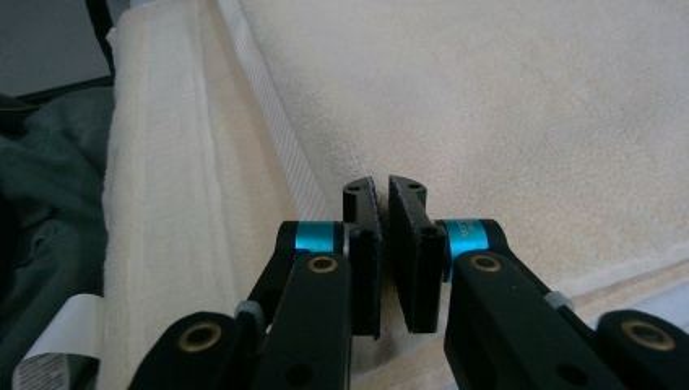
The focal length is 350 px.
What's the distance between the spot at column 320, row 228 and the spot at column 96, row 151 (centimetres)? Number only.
30
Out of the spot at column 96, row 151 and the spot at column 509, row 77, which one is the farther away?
spot at column 96, row 151
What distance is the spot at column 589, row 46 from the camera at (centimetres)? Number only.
22
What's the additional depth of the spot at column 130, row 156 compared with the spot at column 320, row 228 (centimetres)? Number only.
11
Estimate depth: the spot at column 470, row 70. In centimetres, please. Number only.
22
